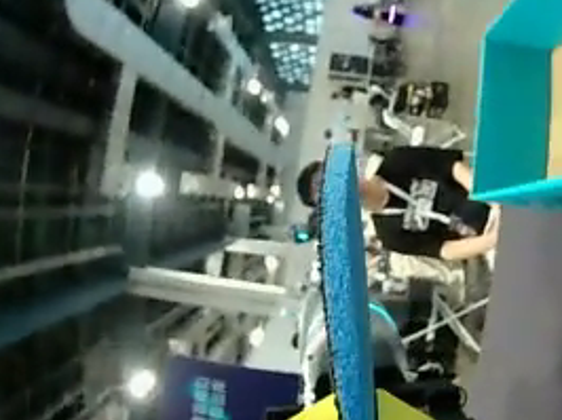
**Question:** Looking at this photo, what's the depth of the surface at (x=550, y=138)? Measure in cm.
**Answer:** 64.9 centimeters

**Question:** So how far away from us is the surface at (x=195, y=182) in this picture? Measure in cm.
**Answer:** 742.4 centimeters

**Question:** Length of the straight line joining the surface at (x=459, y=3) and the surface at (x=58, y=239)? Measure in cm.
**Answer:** 576.0 centimeters

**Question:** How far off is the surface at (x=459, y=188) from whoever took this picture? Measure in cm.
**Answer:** 159.5 centimeters

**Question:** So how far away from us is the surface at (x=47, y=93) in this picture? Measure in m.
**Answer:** 4.973 meters

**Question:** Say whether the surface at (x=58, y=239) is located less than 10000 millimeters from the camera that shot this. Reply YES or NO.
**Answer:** YES

